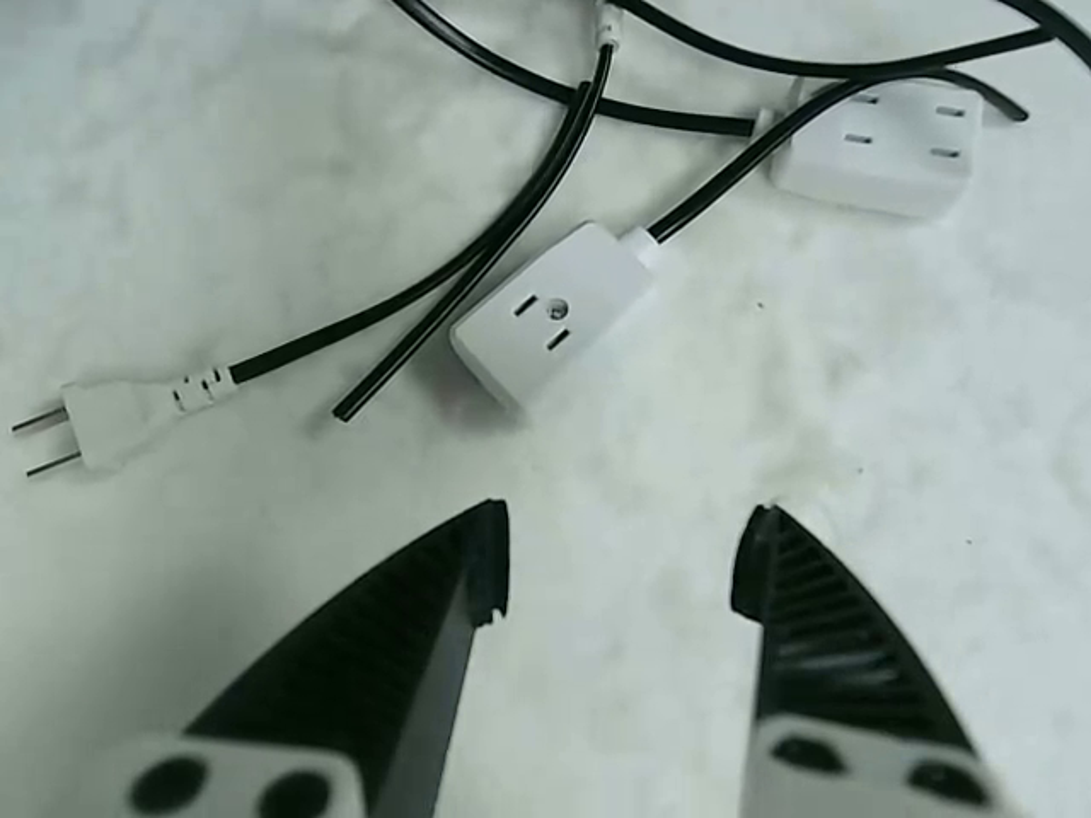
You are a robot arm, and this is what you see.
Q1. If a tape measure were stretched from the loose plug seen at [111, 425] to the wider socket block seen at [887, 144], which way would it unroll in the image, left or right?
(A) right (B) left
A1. A

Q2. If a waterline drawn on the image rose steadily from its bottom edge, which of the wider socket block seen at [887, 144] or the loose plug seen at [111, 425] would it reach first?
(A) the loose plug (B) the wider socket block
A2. A

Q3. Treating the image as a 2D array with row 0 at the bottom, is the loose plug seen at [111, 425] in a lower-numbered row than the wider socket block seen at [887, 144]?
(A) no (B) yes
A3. B

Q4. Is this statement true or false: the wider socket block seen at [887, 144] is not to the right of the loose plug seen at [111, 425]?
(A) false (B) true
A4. A

